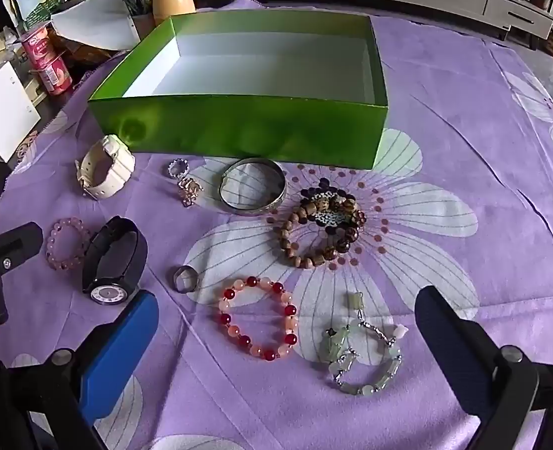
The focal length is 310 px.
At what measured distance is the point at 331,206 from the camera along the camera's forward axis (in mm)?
247

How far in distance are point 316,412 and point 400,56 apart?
18.08 inches

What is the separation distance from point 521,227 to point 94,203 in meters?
0.42

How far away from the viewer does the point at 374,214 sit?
0.809 ft

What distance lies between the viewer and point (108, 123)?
26.3 centimetres

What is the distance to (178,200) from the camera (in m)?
0.26

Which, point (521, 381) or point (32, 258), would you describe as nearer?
point (521, 381)

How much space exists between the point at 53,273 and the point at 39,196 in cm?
11.3

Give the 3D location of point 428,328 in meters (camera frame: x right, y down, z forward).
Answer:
(0.054, 0.038, 0.096)

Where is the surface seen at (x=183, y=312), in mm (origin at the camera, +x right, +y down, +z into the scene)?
(-68, 64, 212)

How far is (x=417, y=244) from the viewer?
0.751 feet

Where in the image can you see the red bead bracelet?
(257,318)

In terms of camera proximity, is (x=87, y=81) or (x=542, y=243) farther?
(x=87, y=81)

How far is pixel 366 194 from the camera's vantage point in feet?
0.84

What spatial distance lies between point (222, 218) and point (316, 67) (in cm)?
24.5

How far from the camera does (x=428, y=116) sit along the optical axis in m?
0.31

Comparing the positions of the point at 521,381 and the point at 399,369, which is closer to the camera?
the point at 521,381

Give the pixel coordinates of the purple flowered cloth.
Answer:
(466,88)

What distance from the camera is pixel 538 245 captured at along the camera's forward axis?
8.47 inches
